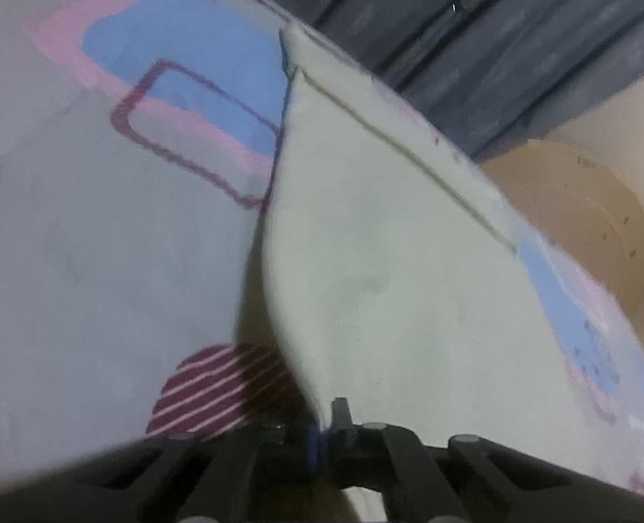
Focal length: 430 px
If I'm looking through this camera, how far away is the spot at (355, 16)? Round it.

1.3 m

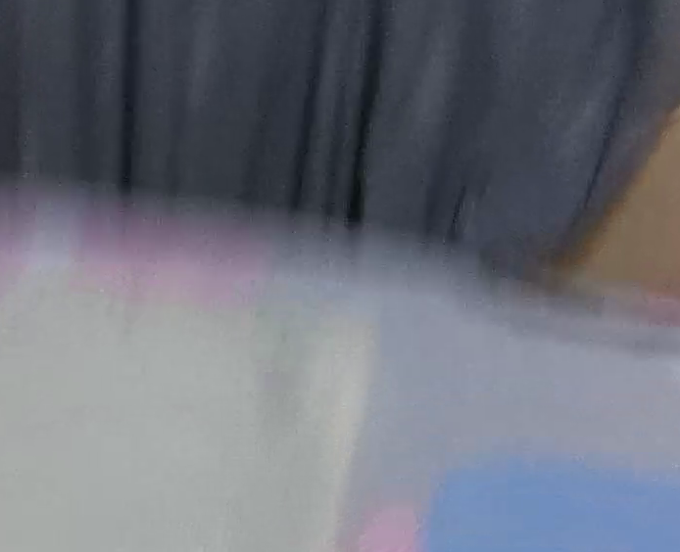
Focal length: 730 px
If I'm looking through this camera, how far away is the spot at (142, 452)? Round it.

0.2 m

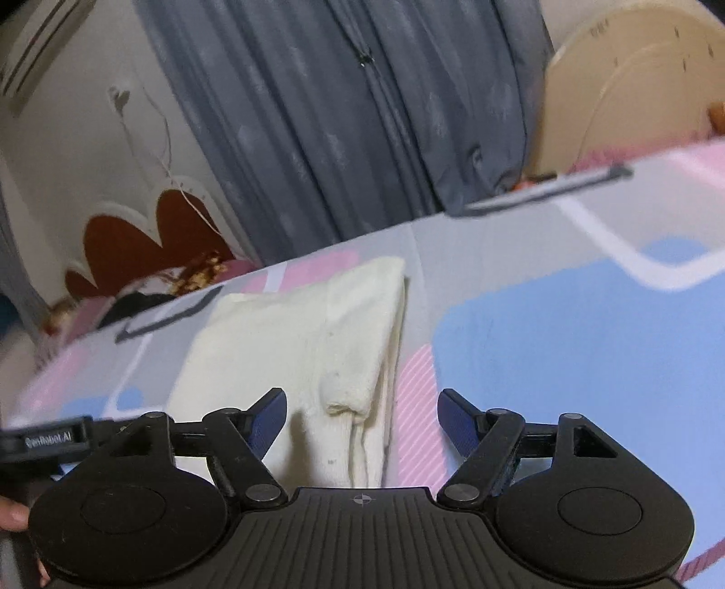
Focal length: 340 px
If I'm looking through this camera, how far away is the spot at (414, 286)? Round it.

0.3 m

